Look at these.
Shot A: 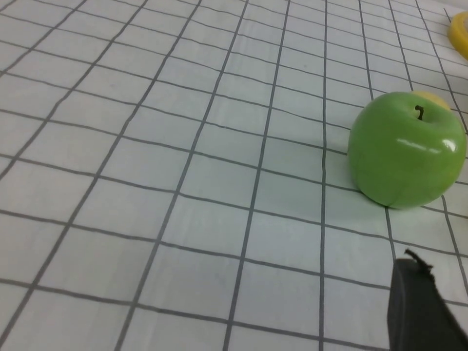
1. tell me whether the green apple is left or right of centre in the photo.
right
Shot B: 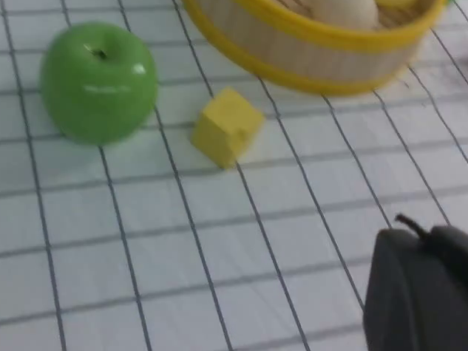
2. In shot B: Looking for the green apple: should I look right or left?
left
